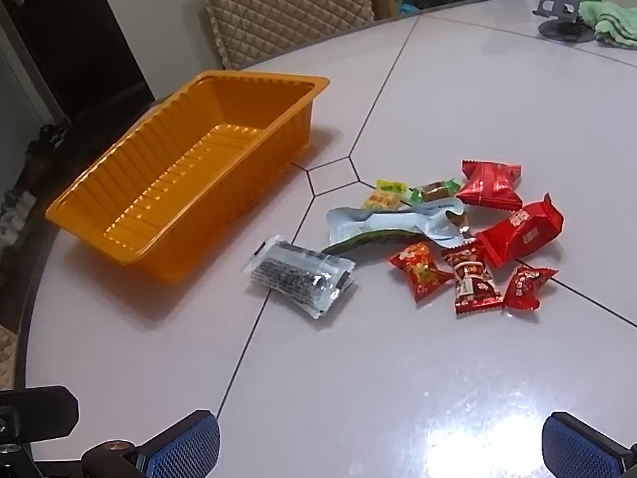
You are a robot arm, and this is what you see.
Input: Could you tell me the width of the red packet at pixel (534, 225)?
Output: The breadth of the red packet at pixel (534, 225) is about 1.2 inches.
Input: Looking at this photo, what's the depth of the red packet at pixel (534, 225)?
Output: The distance between the lens and the red packet at pixel (534, 225) is 13.5 inches.
